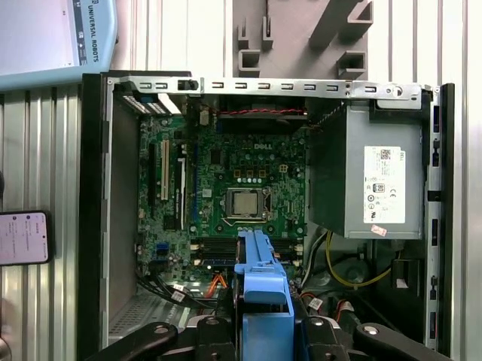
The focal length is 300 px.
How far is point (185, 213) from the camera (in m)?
0.367
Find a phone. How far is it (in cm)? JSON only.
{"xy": [25, 240], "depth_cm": 43.6}
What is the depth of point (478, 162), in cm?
46.1
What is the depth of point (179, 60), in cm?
45.1
